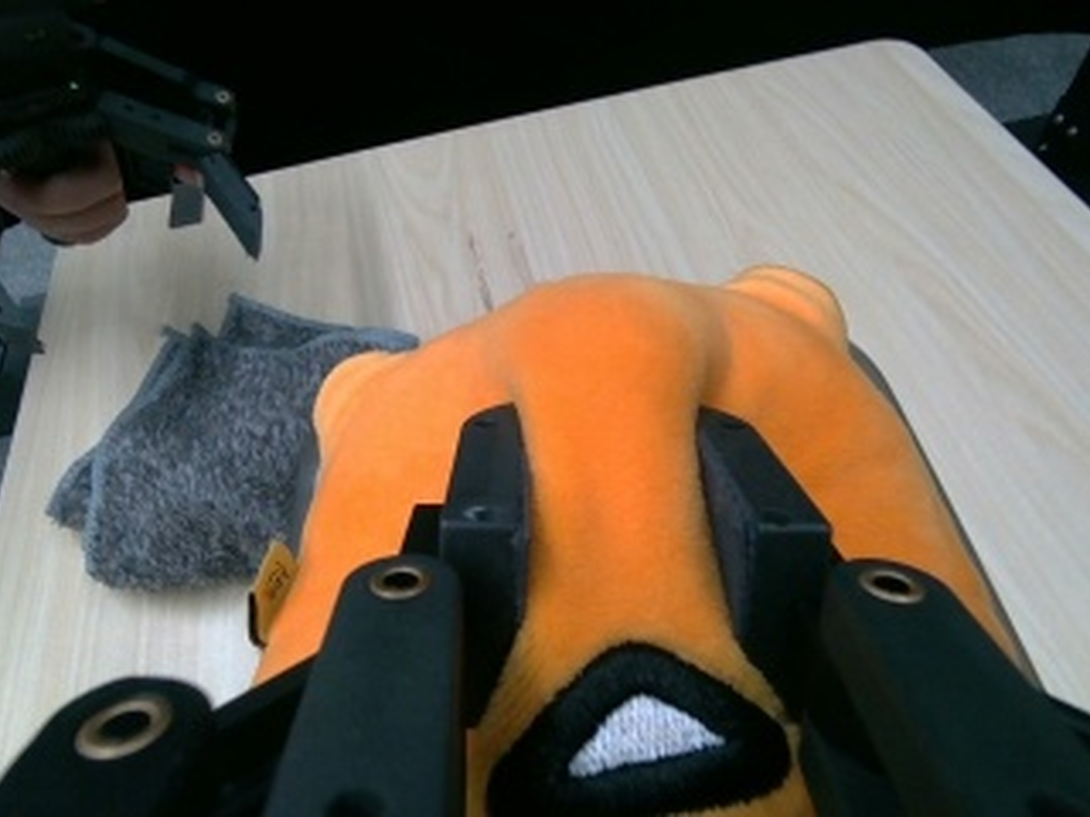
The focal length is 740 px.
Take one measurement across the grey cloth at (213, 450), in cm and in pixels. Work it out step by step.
True size ≈ 16.3 cm
Endpoints: (116, 584), (309, 321)
Apparent size = √((309 - 116)² + (584 - 321)²) = 326 px
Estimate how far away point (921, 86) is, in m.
0.49
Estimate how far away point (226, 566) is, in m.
0.31
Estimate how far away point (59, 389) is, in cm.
40.8
